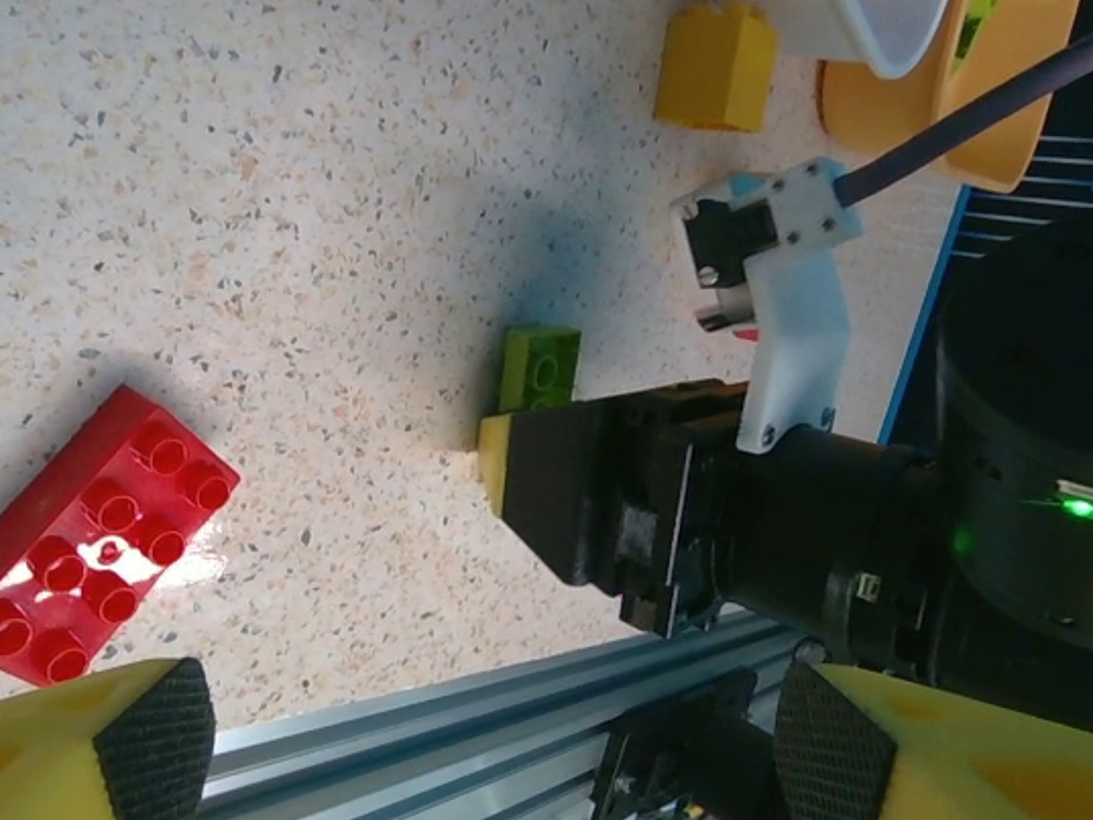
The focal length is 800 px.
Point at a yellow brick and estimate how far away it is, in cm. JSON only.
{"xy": [715, 68], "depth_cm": 29.6}
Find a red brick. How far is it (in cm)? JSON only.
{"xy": [82, 558], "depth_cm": 17.0}
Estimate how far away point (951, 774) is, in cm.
6.4
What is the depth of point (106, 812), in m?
0.07
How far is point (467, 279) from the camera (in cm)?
26.5
